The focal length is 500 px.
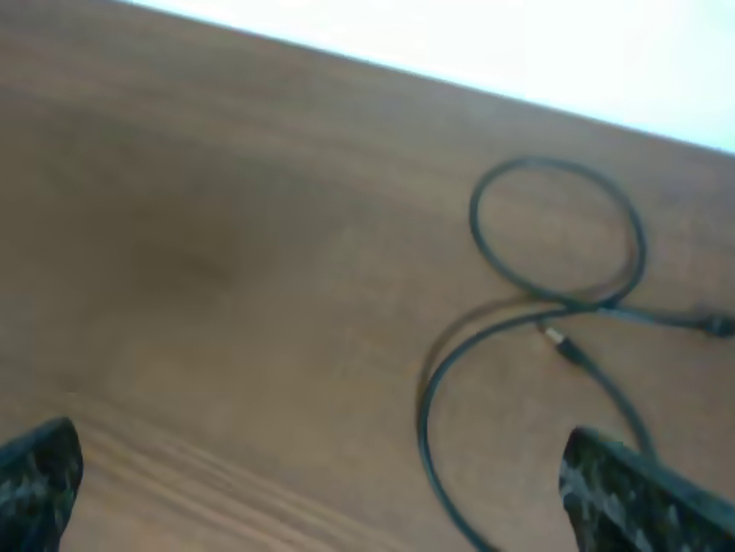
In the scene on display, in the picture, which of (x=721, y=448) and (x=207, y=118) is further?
(x=207, y=118)

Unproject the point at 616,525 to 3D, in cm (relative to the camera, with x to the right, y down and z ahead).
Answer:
(4.0, 4.1, 8.4)

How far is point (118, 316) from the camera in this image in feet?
1.151

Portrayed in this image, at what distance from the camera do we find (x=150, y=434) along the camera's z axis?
316mm

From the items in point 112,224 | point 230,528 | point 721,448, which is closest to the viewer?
point 230,528

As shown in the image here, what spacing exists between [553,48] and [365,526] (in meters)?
0.399

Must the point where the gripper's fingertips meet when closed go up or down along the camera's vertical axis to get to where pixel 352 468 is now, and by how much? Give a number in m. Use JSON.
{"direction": "down", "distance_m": 0.088}

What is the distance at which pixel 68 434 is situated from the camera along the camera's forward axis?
0.280ft

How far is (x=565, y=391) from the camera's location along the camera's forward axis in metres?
0.354

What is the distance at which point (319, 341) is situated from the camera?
0.356 m

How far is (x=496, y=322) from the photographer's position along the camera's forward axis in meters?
0.374

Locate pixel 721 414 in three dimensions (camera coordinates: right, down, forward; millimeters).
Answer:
(239, 94, 356)

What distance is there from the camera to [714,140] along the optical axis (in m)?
0.462

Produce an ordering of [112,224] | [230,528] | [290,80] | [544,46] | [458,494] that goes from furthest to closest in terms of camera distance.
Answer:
[290,80] > [544,46] > [112,224] > [458,494] > [230,528]

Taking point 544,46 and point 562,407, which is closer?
point 562,407

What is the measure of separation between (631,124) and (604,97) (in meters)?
0.040

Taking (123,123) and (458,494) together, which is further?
(123,123)

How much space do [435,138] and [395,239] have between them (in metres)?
0.114

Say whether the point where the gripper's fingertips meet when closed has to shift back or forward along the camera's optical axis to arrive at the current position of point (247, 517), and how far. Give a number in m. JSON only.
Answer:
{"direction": "forward", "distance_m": 0.205}

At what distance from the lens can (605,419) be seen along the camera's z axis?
34.7cm

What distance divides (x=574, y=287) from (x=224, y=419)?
0.904ft

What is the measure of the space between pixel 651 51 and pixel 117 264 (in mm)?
453

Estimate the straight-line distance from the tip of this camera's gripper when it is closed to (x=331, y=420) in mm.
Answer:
245

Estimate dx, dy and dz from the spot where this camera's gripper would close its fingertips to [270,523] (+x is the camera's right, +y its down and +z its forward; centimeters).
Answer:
(-5.1, 11.7, 20.5)

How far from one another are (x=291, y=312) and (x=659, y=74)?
35.6cm

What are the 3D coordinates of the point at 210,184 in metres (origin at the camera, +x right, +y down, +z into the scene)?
(-0.133, -0.077, 0.410)

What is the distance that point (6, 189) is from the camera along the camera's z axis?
39.3 centimetres
